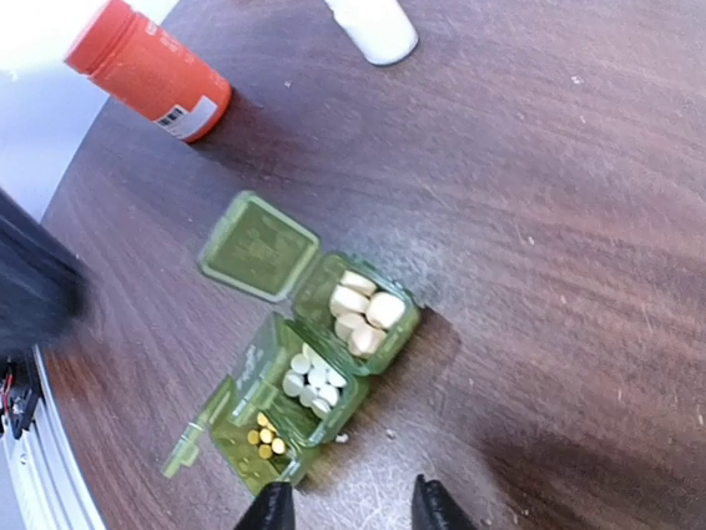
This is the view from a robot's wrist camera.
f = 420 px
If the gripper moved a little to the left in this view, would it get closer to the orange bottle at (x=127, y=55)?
yes
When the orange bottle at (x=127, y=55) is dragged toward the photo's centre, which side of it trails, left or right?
left
